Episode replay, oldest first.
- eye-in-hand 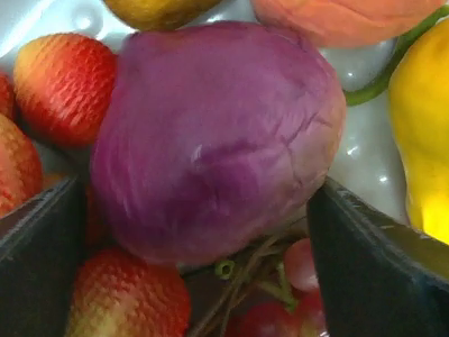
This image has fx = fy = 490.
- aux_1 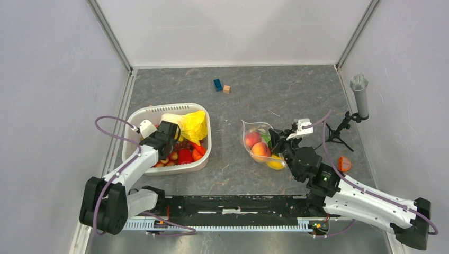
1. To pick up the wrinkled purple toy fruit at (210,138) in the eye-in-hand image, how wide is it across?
6.0 centimeters
